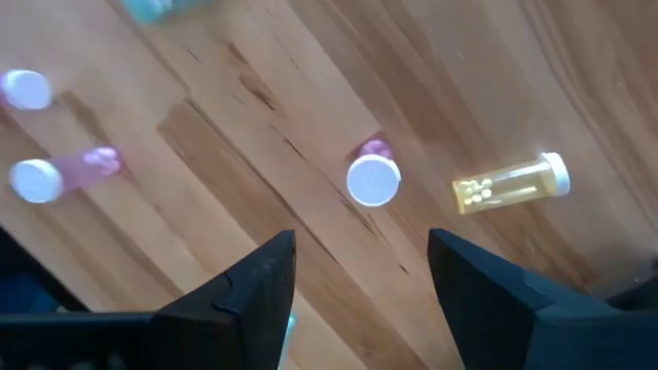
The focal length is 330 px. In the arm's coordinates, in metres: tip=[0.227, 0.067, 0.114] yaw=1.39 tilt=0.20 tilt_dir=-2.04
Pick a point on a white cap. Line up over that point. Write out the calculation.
White cap: at (556, 174)
Going straight down, the gripper lands at: (380, 187)
Offset right in the image ≈ 0.100 m
Offset up in the image ≈ -0.001 m
Image right, in the arm's axes = (cos(yaw), sin(yaw)) = (cos(1.39), sin(1.39)) = (0.180, 0.984)
Image up, in the arm's axes = (-sin(yaw), cos(yaw)) = (-0.984, 0.180)
Move = offset right × image right + offset up × image up = 0.100 × (0.180, 0.984) + (-0.001) × (-0.984, 0.180) = (0.019, 0.098) m
Goal = tip + move = (0.227, 0.067) + (0.019, 0.098) = (0.246, 0.165) m
Length of the move = √(0.019² + 0.098²) = 0.100 m
Lined up to begin with (within 0.02 m)? 0.100 ≥ 0.02, so no
